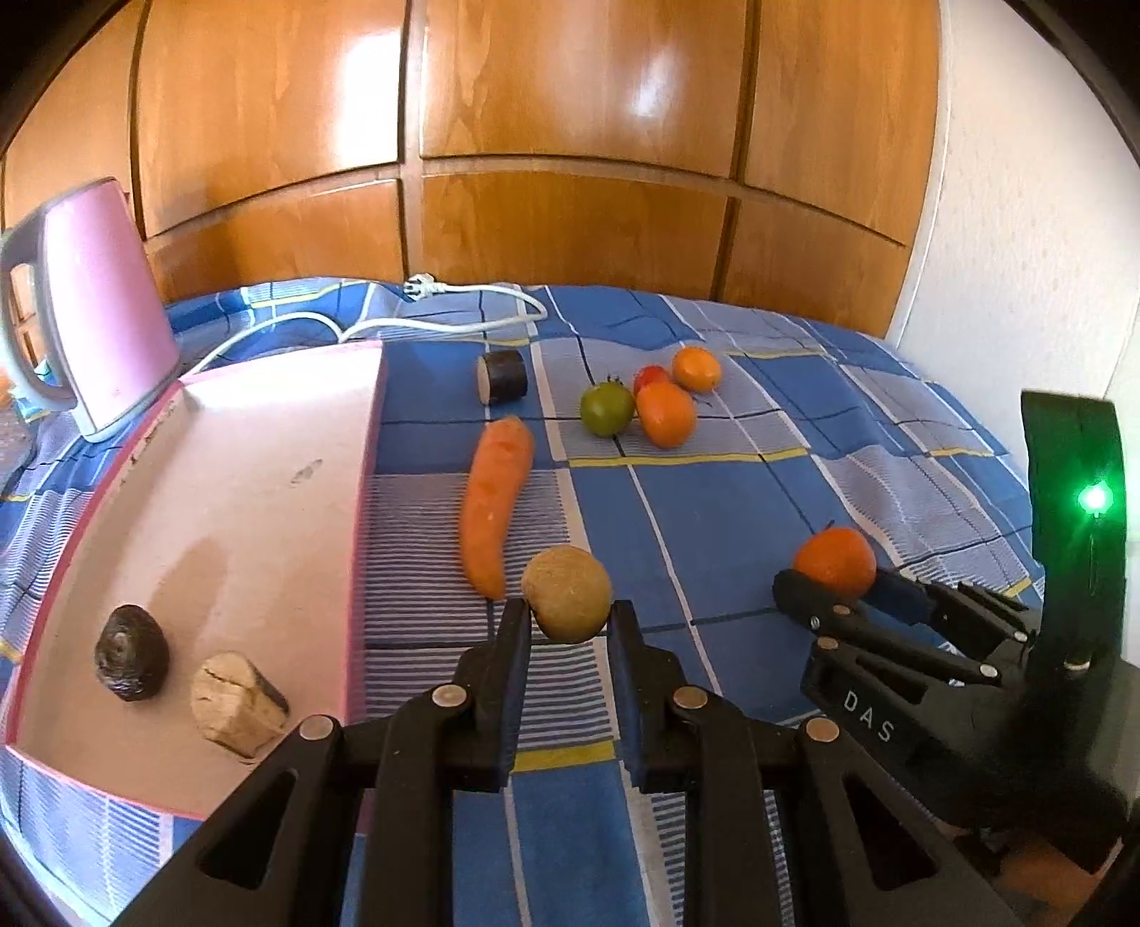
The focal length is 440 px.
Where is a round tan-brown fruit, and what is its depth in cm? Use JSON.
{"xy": [566, 592], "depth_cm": 11.4}
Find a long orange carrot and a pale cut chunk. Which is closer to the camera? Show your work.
Long orange carrot: at (494, 504), depth ≈ 18.6 cm
Pale cut chunk: at (237, 702), depth ≈ 9.6 cm
Comparison: 9.6 < 18.6
Closer: pale cut chunk
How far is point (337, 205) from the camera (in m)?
0.357
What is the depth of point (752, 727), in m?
0.072
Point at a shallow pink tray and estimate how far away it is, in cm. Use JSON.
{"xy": [234, 500], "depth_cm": 19.2}
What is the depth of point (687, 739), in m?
0.071
